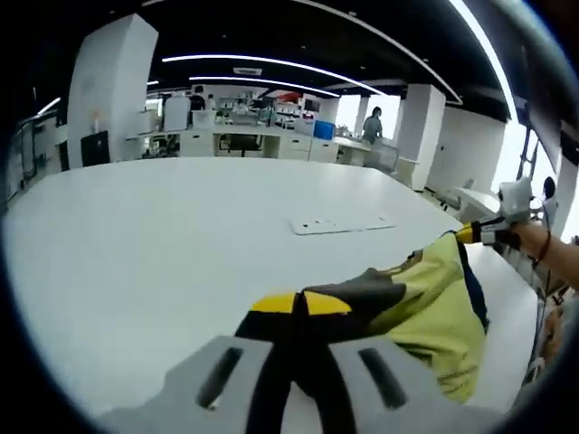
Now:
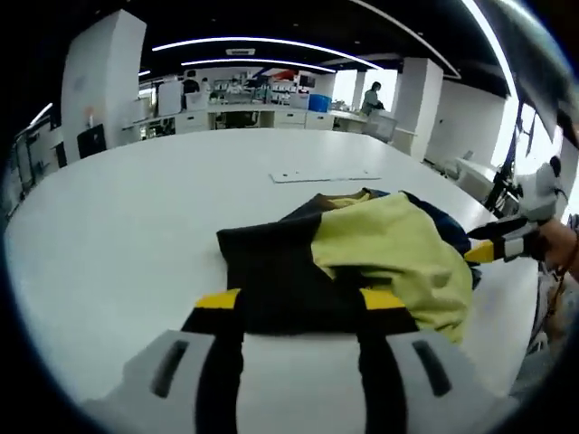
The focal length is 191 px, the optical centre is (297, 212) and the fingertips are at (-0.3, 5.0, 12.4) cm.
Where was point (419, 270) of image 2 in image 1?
[454, 350]
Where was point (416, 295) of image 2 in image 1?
[445, 367]
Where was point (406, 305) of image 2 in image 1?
[437, 376]
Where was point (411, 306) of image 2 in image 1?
[440, 377]
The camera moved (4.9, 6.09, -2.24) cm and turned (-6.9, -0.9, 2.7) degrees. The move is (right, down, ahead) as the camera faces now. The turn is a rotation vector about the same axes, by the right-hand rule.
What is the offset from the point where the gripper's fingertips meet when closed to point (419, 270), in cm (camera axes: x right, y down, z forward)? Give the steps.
Match in image 1: (454, 350)
Lens distortion: too large to triangulate
Estimated depth: about 15.0 cm
Right of the camera: about 11.7 cm
Down from the camera: about 5.6 cm
From the fingertips = (right, down, depth) - fingertips = (11.7, 5.6, 15.0) - (-0.3, 5.0, 12.4) = (12.0, 0.6, 2.6) cm
Between the fingers? no
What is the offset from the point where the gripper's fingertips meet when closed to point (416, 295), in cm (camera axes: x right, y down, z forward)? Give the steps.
Match in image 1: (445, 367)
Lens distortion: too large to triangulate
Estimated depth: about 14.1 cm
Right of the camera: about 11.2 cm
Down from the camera: about 7.8 cm
From the fingertips = (right, down, depth) - fingertips = (11.2, 7.8, 14.1) - (-0.3, 5.0, 12.4) = (11.5, 2.8, 1.7) cm
Between the fingers? no
